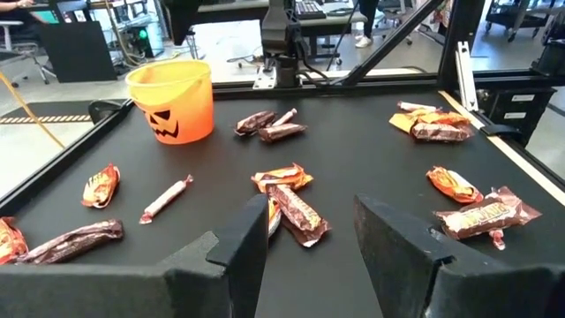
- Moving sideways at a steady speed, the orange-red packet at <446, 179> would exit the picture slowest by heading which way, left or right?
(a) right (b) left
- b
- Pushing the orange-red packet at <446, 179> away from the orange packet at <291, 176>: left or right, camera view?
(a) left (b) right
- b
